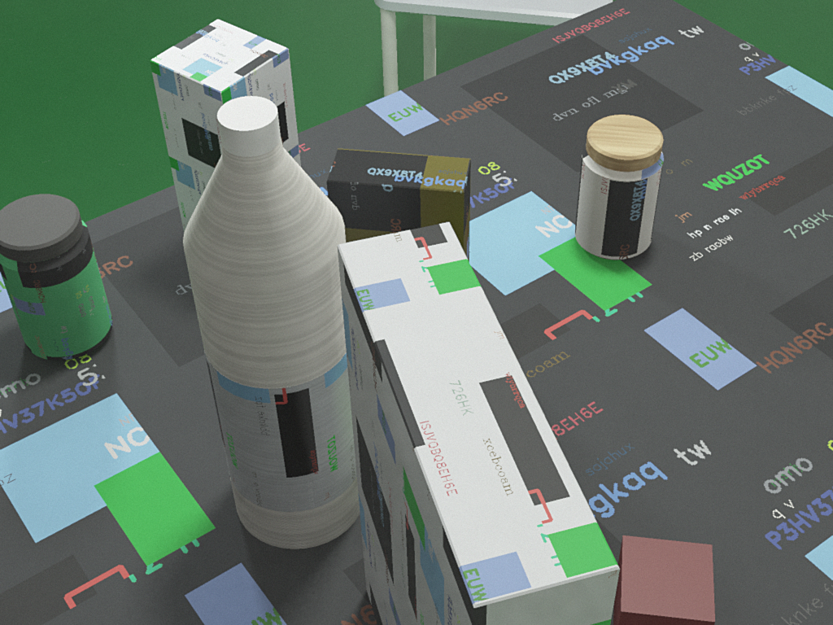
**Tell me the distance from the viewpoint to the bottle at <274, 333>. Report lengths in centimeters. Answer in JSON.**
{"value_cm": 64.9}

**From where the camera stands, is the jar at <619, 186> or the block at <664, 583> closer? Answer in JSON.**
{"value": "block"}

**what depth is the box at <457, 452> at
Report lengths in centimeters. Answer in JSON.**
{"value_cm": 47.1}

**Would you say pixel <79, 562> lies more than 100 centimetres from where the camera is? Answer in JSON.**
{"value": false}

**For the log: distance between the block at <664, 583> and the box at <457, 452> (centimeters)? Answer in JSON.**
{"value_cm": 28.3}

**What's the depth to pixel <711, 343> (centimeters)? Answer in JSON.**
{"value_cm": 91.5}

